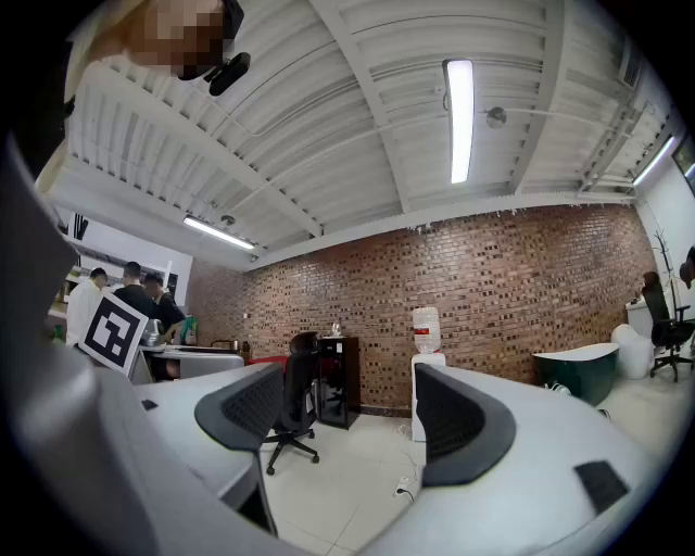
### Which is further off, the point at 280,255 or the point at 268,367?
The point at 280,255

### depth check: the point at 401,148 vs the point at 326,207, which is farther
The point at 326,207

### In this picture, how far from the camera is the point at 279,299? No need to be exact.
2.8 m

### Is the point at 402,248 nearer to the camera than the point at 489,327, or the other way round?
The point at 489,327

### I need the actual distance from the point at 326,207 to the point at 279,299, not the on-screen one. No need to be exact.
1.8 m

